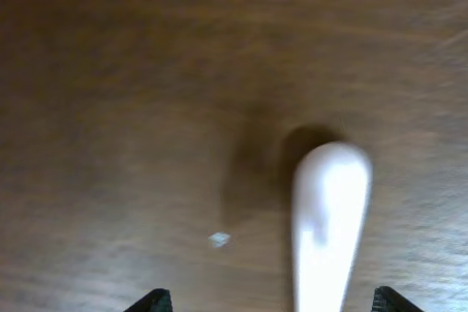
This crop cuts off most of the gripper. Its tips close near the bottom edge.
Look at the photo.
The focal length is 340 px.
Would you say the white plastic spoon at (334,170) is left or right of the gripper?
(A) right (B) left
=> (A) right
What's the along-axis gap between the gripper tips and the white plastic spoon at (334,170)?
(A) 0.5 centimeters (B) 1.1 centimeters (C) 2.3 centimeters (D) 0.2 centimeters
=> (C) 2.3 centimeters
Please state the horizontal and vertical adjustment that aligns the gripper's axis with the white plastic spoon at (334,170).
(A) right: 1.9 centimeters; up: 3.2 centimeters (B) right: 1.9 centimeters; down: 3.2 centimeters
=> (A) right: 1.9 centimeters; up: 3.2 centimeters
